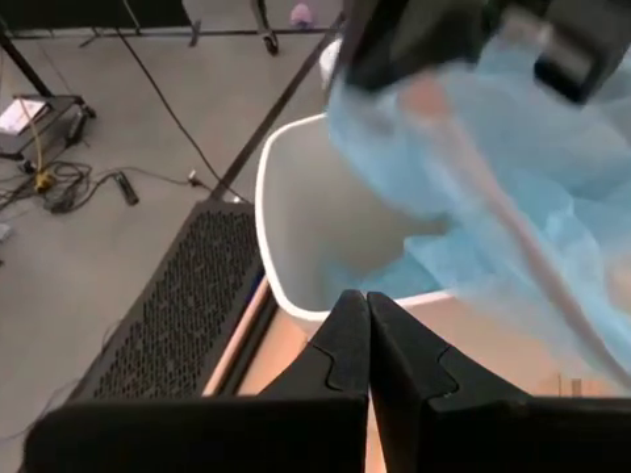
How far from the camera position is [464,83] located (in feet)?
0.708

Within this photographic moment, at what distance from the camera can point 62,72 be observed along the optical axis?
3360mm

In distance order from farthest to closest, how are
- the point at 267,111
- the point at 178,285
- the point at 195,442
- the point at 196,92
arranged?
the point at 196,92, the point at 267,111, the point at 178,285, the point at 195,442

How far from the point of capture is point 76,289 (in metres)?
1.800

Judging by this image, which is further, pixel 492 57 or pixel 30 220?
pixel 30 220

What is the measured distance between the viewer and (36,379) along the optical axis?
1552 mm

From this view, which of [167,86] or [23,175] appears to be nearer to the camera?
[23,175]

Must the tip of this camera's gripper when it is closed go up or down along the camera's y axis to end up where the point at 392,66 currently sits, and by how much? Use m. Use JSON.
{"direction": "up", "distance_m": 0.102}

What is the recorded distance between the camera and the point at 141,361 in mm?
800

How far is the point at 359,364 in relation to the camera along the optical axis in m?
0.067

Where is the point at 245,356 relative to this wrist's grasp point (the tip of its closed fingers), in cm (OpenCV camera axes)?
(-10.0, 12.8, 41.6)

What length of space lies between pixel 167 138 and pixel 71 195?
57.8 centimetres

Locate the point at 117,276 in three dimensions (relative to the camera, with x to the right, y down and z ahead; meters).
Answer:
(-0.823, 0.168, 1.799)

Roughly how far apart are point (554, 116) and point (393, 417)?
205 mm

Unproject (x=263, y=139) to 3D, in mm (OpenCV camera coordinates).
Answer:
(-264, -495, 2203)

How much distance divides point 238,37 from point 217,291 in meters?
2.780

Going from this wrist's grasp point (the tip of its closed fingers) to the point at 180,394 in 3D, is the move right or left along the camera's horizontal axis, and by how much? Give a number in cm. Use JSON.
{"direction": "left", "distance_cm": 24.6}

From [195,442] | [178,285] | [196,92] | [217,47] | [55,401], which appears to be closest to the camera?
[195,442]

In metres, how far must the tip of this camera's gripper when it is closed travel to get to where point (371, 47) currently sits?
0.151

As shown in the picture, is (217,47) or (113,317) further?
(217,47)

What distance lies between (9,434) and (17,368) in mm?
255

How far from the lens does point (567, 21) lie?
16.6 cm

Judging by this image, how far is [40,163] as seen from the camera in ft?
8.010

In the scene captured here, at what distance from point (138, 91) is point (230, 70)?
644 mm

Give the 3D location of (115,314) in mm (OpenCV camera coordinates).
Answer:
(-774, 303, 1667)

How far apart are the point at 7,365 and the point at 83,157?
1.297 m

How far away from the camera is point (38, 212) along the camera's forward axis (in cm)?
223.2
